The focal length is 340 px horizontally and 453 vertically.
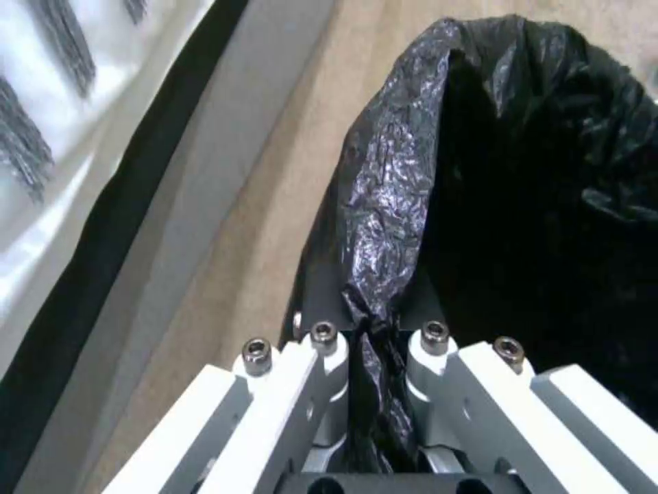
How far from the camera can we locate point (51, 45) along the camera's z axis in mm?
220

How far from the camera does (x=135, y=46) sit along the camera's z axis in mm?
274

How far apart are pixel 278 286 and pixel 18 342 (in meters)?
0.324

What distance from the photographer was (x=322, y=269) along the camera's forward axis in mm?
107

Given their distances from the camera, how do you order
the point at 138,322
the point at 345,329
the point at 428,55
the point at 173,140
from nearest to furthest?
the point at 345,329 → the point at 428,55 → the point at 173,140 → the point at 138,322

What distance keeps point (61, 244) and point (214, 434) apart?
0.841 feet

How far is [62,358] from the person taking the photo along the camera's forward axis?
30.7 centimetres

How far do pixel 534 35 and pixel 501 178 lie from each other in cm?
4.8

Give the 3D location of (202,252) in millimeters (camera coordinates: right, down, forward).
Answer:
(-217, 3, 567)

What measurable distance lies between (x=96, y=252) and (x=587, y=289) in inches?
15.57

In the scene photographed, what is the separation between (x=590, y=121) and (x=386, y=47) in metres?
0.628

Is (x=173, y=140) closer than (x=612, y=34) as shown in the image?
Yes

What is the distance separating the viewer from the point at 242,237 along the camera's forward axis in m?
0.582

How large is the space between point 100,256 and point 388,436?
0.344m

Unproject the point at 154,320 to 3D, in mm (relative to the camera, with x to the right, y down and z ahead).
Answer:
(-265, 79, 504)

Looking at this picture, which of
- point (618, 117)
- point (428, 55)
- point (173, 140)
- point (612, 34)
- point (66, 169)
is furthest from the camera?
point (612, 34)

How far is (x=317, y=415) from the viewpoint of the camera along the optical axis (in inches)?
3.34

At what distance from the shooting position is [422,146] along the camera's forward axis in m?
0.108

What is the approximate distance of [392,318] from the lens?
0.095 m

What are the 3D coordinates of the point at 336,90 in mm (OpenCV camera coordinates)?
(11, -246, 687)

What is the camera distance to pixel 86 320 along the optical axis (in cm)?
32.6

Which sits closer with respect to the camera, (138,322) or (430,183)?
(430,183)

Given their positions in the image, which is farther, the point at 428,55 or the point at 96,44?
the point at 96,44
